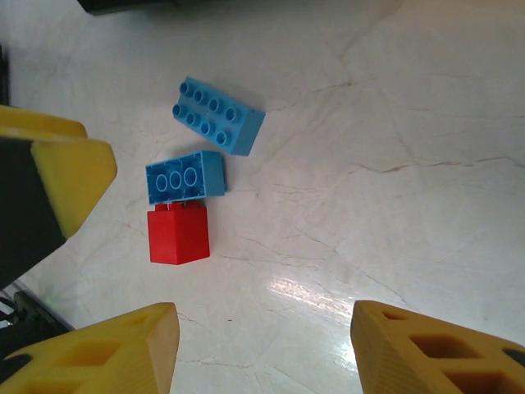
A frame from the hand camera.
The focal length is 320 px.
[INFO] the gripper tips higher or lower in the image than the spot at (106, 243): Lower.
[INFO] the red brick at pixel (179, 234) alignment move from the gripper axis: Left: 5.8 cm / down: 5.0 cm.
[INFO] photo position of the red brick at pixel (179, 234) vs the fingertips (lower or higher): Higher.
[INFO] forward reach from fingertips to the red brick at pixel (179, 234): 12.3 cm.
